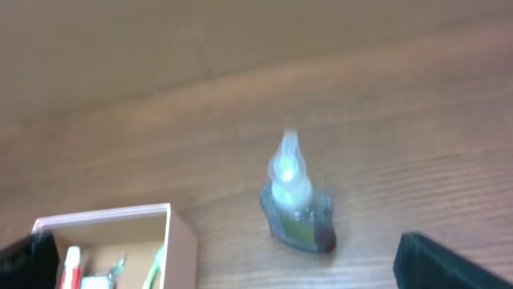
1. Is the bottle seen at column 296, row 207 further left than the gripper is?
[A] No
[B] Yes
A
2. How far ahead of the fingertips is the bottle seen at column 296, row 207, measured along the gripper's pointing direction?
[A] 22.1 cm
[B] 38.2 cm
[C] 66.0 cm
A
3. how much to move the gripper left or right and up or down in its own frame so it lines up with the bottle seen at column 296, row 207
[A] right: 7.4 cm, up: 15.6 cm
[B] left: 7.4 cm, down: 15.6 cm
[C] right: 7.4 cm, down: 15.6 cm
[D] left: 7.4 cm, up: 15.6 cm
C
